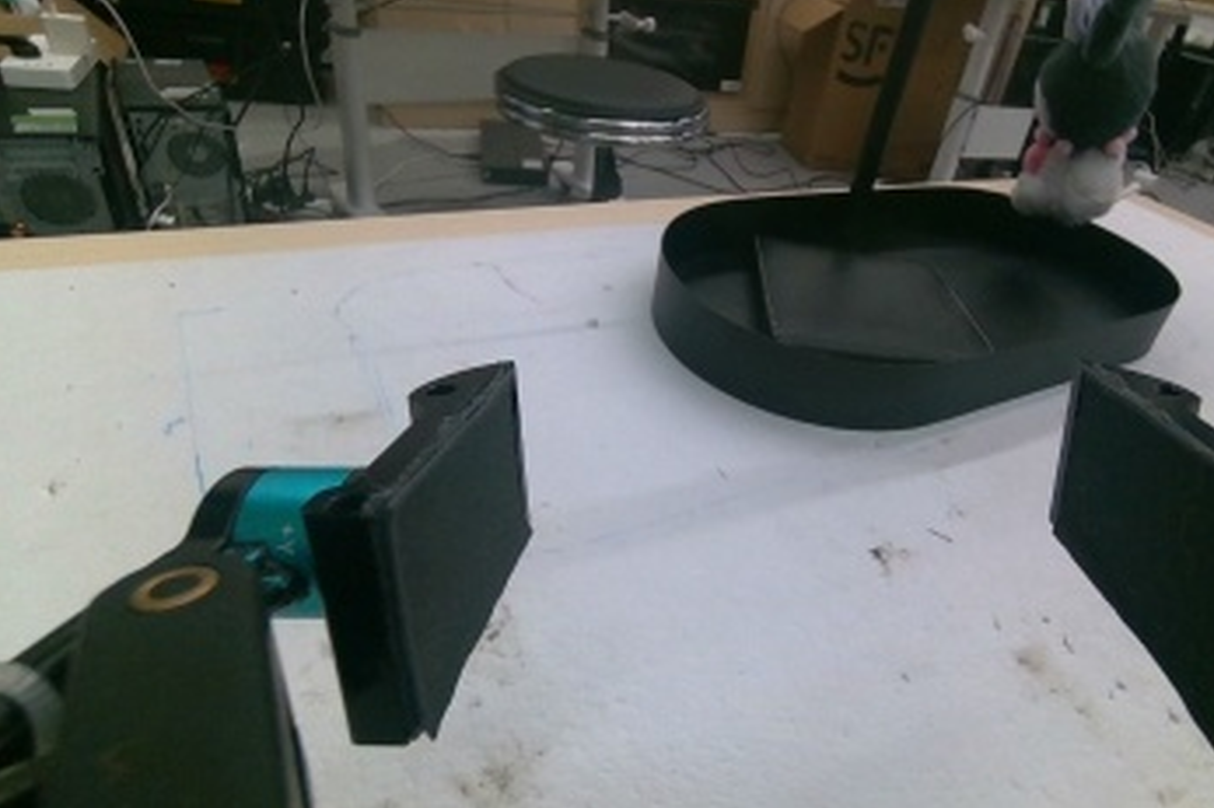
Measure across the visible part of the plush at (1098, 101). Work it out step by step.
True span ~ 5.6 cm
Endpoints: (1036, 85), (1141, 112)
Span in the image = sqrt((1141 - 1036)**2 + (112 - 85)**2) = 108 px
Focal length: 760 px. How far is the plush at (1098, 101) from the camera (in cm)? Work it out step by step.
Distance from the camera = focal length * true span / span in the image = 760 * 5.6 / 108 = 39.4 cm
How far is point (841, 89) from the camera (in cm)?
250.8
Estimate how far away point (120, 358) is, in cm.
25.5
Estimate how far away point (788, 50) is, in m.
2.774
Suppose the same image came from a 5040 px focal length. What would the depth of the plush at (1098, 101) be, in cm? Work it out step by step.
Distance from the camera = focal length * true span / span in the image = 5040 * 5.6 / 108 = 261.3 cm
